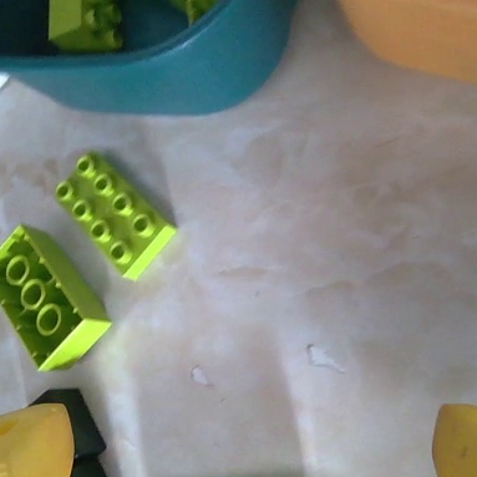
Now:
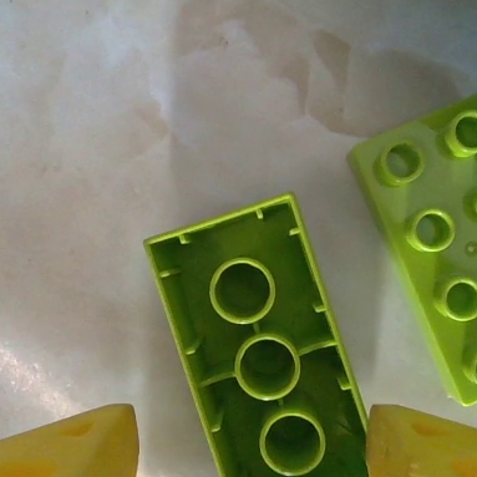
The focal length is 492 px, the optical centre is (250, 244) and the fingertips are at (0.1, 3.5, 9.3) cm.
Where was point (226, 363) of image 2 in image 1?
[18, 302]
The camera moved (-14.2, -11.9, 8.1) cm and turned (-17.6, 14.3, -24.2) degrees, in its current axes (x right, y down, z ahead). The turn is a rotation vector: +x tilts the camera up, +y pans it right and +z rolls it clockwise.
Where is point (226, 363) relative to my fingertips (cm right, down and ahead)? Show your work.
Same point in image 1: (18, 302)
Lens distortion: small
Without the rotation = (18, 302) rotated by (17.6, -14.3, 24.2) degrees = (-139, -5)
Shift in y = -5 - 363 = -368 px
Pixels from centre = -5 - 244 = -249 px
Depth = (focal length × move down - pixels from centre × move ahead) / shift = (492 × (-11.9) - (-249) × 8.1) / (-368) = (-5854.8 - (-2016.9)) / (-368) = -3837.9 / (-368) = 10.4 cm
Right of the camera = (x - centre x) × depth / focal length = (226 - 250) × 10.4 / 492 = -0.5 cm
Down from the camera = (y - centre y) × depth / focal length = (363 - 244) × 10.4 / 492 = 2.5 cm
From the fingertips = (right, down, depth) - fingertips = (-0.5, 2.5, 10.4) - (0.1, 3.5, 9.3) = (-0.6, -1.0, 1.1) cm
Is that point where the fingertips would close? maybe
